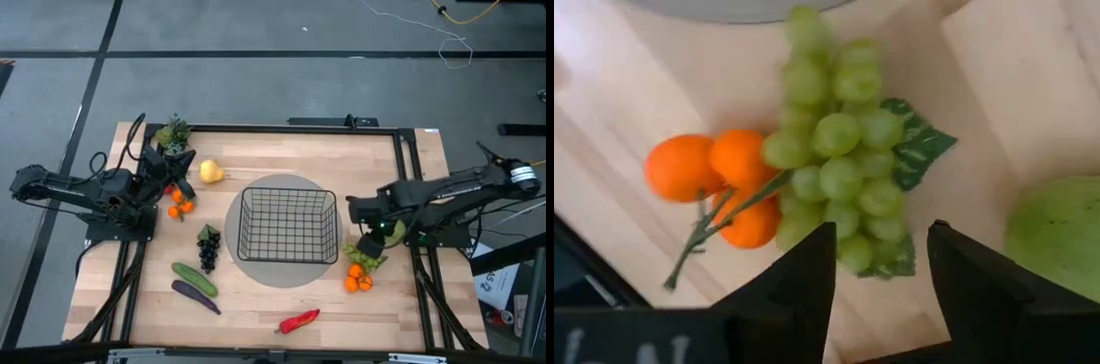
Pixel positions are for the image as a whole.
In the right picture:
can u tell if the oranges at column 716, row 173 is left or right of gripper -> Left.
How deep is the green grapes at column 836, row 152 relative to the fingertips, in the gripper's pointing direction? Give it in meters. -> Roughly 0.039 meters.
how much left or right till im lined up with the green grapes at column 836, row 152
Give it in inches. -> 0.7 inches left.
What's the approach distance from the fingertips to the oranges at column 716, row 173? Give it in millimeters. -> Roughly 77 millimeters.
